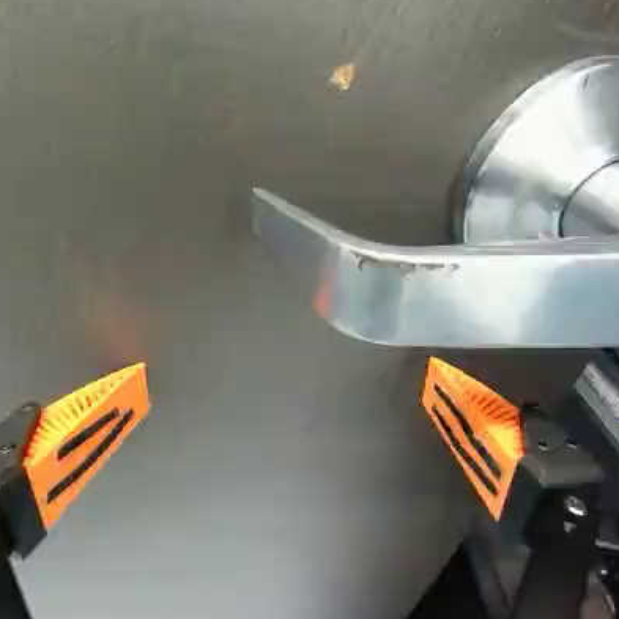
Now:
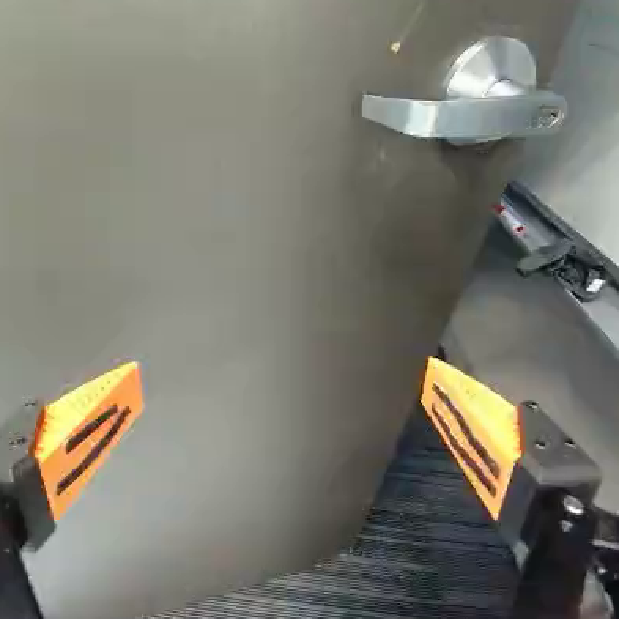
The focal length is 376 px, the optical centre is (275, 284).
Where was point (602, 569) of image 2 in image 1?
on the gripper
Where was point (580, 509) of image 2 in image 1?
on the gripper
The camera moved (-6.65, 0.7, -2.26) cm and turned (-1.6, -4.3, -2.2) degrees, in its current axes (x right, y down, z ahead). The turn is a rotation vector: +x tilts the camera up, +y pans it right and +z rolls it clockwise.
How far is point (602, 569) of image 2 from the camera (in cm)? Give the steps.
Match in image 1: it moves with the camera, so can't triangulate
Estimated depth ≈ 10.4 cm
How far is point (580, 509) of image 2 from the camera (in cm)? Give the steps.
Match in image 1: it moves with the camera, so can't triangulate
Estimated depth ≈ 10.2 cm
